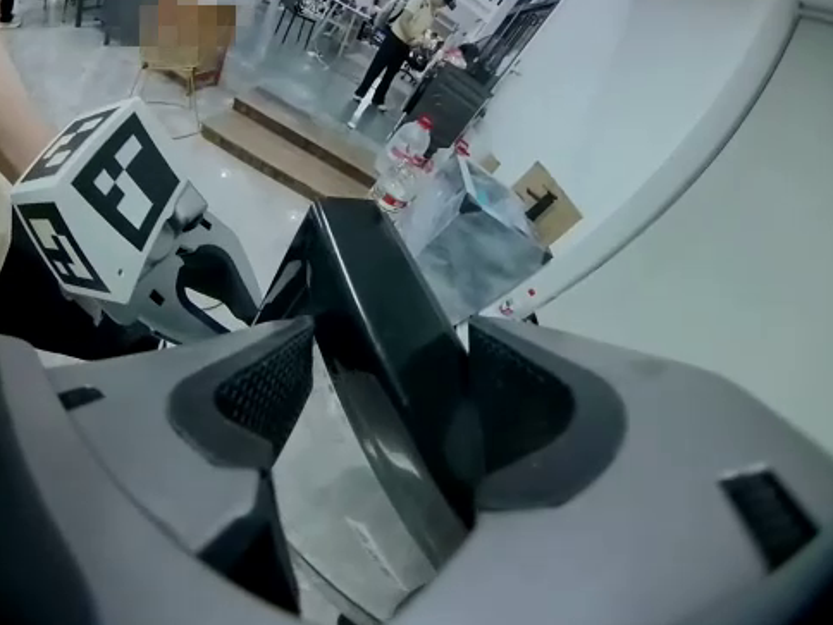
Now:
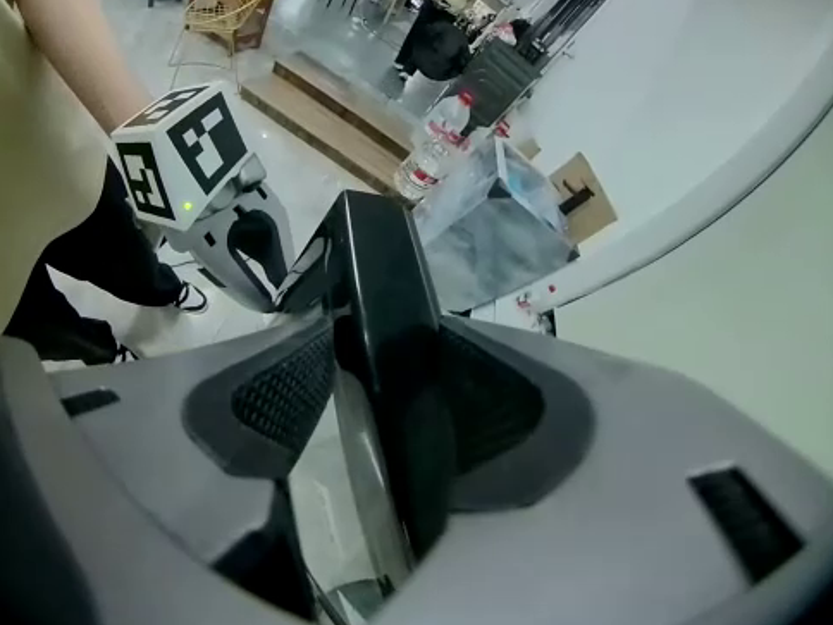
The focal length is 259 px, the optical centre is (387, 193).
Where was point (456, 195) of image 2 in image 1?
[428, 215]
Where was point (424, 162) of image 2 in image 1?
[391, 187]
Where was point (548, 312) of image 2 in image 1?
[530, 316]
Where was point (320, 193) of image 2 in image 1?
[288, 223]
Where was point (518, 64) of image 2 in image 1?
[470, 86]
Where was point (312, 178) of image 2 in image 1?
[280, 212]
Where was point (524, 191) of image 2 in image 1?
[491, 204]
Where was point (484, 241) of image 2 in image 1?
[460, 256]
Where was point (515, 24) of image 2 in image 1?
[463, 49]
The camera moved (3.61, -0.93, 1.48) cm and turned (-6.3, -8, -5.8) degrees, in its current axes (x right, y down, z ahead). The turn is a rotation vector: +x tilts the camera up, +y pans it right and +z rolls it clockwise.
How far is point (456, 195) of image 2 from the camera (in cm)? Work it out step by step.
Match in image 1: (428, 215)
Lens distortion: small
Corrected for the turn = (428, 215) rotated by (6.3, 8, 5.8) degrees = (465, 193)
Shift in x = 465 − 456 = 9 px, too small to triangulate
Depth ≈ 116.7 cm
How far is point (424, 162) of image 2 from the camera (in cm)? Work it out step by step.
Match in image 1: (391, 187)
Lens distortion: small
Corrected for the turn = (391, 187) rotated by (6.3, 8, 5.8) degrees = (430, 160)
Shift in x = 430 − 424 = 6 px, too small to triangulate
Depth ≈ 153.3 cm
